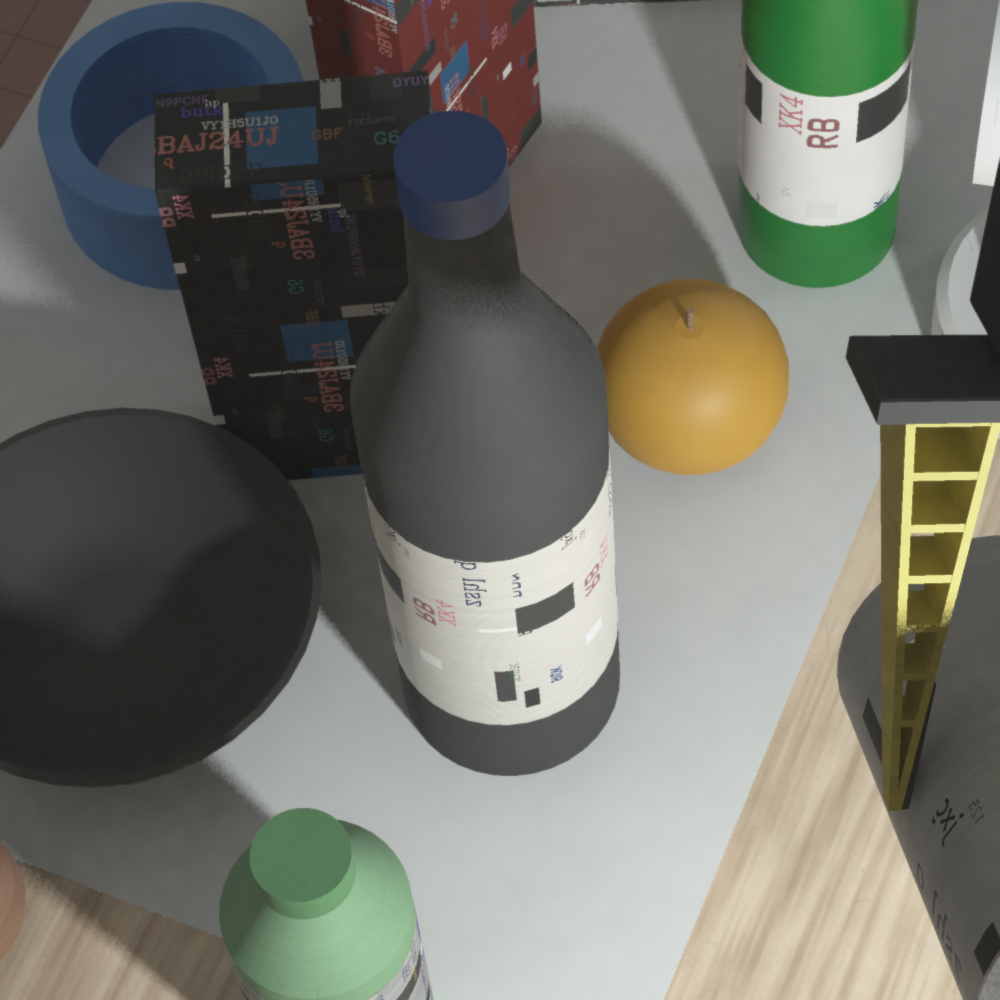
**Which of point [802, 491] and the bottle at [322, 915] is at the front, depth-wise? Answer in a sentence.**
It looks like the bottle at [322, 915] is nearer.

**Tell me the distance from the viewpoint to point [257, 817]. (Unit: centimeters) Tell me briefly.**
Somewhere near 102.6 cm.

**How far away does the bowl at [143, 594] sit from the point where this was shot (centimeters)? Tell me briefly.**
Somewhere near 106.8 cm.

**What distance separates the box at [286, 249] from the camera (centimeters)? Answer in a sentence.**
The camera is 96.9 cm from the box at [286, 249].

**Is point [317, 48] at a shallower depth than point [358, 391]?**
No.

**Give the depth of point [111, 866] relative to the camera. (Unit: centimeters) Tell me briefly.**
102.0 cm from the camera.

